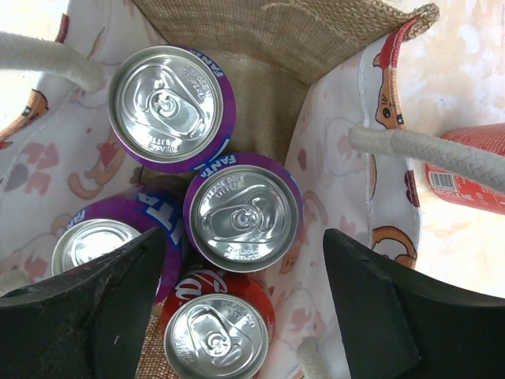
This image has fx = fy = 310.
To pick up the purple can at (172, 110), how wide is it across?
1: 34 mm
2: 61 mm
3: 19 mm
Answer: 2
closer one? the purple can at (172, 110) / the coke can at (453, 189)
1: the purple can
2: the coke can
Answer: 1
